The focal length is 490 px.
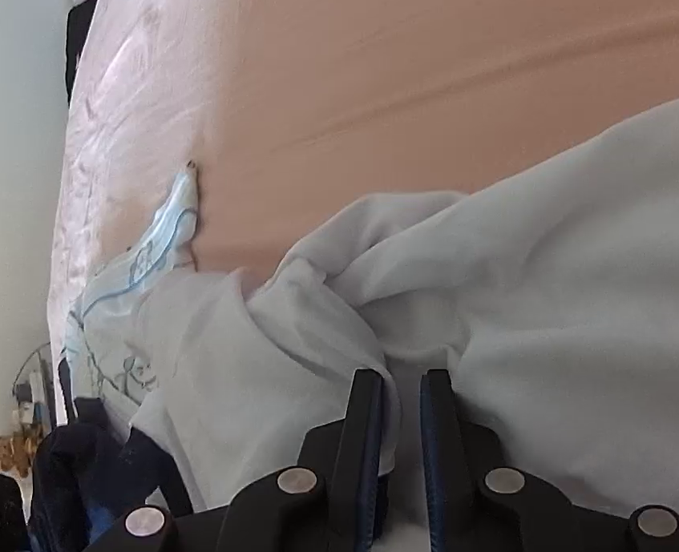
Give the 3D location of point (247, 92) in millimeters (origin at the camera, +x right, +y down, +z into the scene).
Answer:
(-45, -84, 218)

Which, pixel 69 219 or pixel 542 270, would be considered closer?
pixel 542 270

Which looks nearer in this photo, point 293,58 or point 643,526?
point 643,526

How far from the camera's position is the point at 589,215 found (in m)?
0.077

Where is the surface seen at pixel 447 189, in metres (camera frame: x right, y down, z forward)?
(0.027, -0.022, 0.124)

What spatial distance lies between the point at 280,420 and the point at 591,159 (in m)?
0.090

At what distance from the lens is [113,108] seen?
1.553 ft

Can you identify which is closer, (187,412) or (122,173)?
(187,412)

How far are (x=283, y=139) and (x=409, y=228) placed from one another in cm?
9.9

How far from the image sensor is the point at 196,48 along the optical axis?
0.285 meters

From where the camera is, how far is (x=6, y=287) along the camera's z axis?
158.0cm

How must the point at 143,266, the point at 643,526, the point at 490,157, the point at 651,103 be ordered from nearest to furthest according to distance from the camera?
1. the point at 643,526
2. the point at 651,103
3. the point at 490,157
4. the point at 143,266

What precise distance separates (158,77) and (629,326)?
0.373 m

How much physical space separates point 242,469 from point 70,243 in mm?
626

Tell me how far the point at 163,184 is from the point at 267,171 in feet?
0.440

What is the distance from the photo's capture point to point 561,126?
0.098 m

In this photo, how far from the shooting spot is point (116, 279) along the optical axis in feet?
1.013

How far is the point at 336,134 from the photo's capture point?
16.2 cm

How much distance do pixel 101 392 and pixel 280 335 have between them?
9.43 inches

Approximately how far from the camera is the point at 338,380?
112mm

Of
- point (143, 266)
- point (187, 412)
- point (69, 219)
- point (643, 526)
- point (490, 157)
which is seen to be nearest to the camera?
point (643, 526)

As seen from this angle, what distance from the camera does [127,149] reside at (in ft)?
1.292

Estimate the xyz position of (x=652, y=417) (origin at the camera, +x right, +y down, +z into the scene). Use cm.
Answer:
(5.1, 2.5, 6.8)
